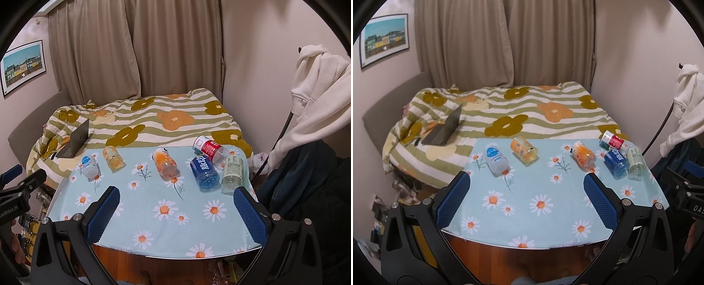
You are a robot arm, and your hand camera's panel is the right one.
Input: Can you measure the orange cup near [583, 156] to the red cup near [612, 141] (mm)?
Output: My estimate is 162 millimetres.
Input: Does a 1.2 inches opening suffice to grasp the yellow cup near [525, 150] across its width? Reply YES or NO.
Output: NO
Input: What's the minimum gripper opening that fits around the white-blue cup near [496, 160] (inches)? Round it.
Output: My estimate is 2 inches.
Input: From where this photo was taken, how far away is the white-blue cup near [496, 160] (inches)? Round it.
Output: I'd estimate 15 inches.
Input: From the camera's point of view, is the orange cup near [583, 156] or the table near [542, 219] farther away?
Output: The orange cup, it's more distant.
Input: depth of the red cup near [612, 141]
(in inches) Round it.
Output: Estimated at 17 inches.
